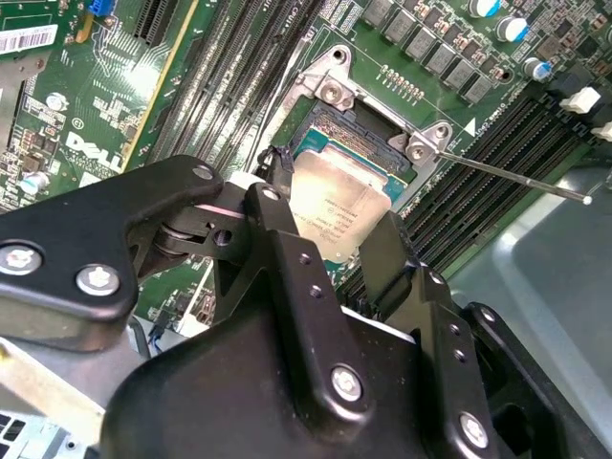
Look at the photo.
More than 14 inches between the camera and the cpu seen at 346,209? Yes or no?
No.
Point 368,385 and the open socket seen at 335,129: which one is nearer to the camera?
Point 368,385.
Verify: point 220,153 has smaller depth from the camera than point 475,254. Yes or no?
Yes.
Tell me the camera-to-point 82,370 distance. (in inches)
2.3 inches.
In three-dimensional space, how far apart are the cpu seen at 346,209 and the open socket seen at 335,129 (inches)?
1.5 inches.
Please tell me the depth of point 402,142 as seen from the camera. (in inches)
6.7 inches.
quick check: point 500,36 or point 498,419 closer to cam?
Point 498,419.
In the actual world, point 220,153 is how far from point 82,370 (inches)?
5.0 inches.
